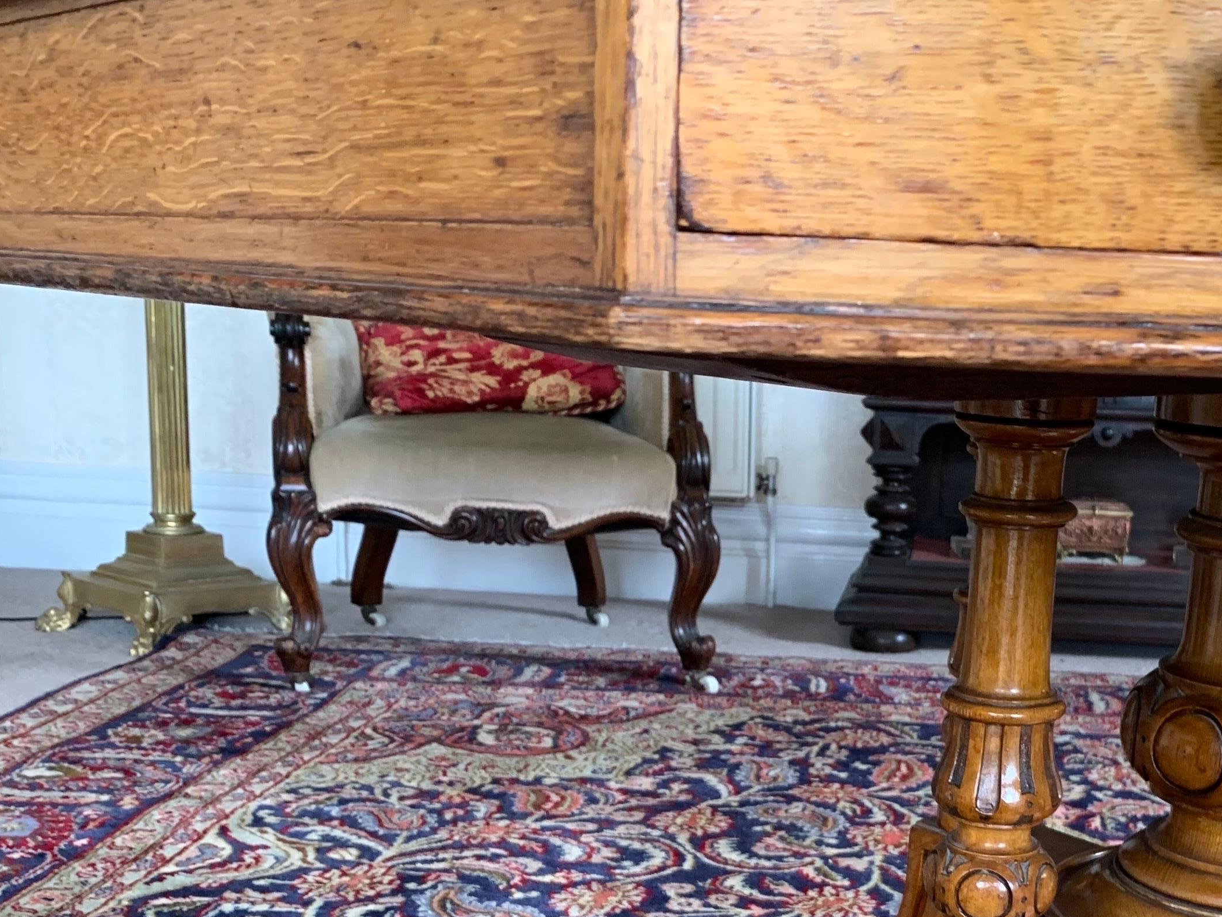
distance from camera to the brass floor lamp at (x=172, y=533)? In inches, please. 136.5 in
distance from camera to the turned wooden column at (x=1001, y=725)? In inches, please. 56.5 in
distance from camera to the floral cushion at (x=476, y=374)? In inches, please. 130.4 in
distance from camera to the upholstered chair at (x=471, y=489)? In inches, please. 120.4 in
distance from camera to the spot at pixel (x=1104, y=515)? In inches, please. 136.3 in
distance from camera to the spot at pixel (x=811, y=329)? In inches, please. 43.1 in
